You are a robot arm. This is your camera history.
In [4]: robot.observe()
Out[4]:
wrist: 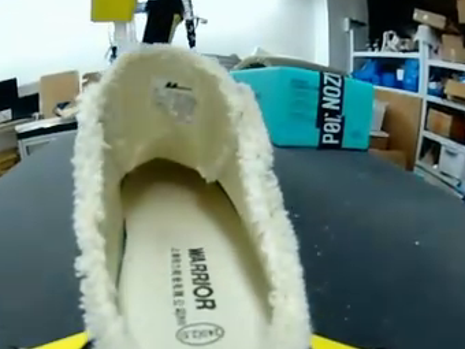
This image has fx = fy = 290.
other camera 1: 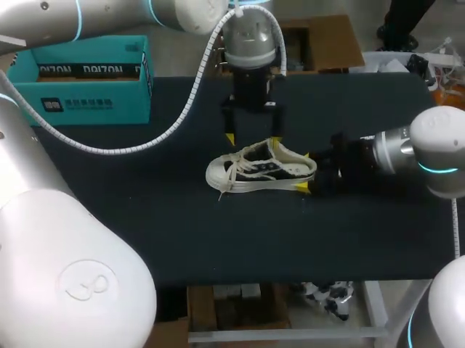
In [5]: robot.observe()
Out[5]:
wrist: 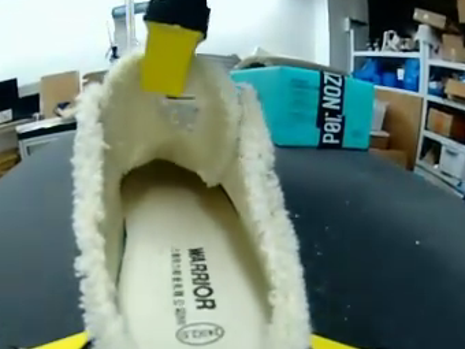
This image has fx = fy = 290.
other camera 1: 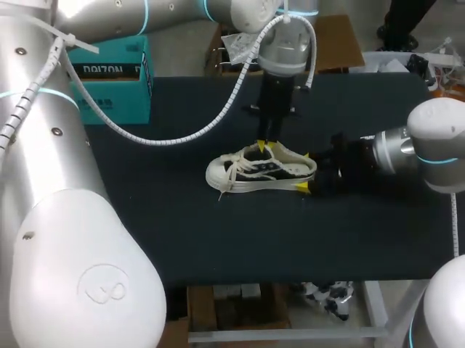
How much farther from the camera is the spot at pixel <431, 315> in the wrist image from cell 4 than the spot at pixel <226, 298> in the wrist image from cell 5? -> 2 cm
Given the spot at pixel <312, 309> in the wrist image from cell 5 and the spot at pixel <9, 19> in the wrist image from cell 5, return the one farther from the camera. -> the spot at pixel <9, 19> in the wrist image from cell 5
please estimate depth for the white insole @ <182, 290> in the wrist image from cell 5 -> 11 cm
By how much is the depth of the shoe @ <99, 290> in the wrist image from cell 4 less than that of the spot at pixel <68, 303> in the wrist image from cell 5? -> 5 cm
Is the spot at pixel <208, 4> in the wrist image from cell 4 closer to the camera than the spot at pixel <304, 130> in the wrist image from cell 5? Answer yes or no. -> no
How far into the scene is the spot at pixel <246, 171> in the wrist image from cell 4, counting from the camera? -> 11 cm
